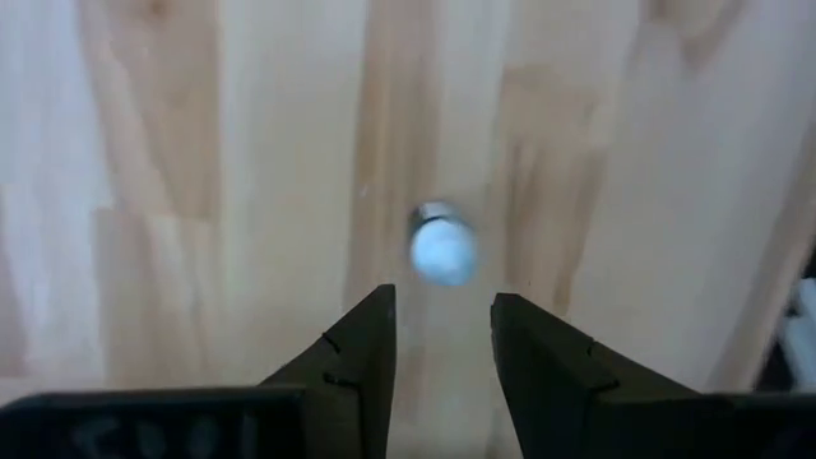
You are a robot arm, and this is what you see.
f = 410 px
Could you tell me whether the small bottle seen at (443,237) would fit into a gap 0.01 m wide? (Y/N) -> N
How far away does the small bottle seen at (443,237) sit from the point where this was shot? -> 13.6 cm
